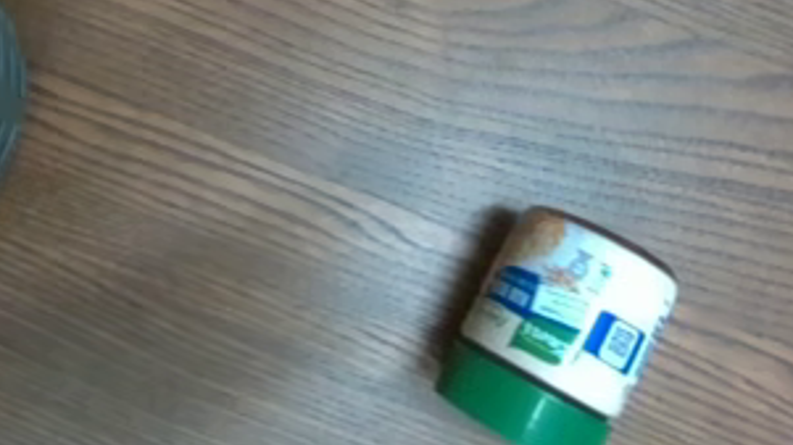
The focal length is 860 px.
Q1. If something struck the jar @ [562, 333] on its right as seen in the photo, would the jar @ [562, 333] move toward the edge or the middle of the frame?
A1. the middle

Q2. When the jar @ [562, 333] is dragged toward the photo's centre, which side of it leads, left or right?
A2. left

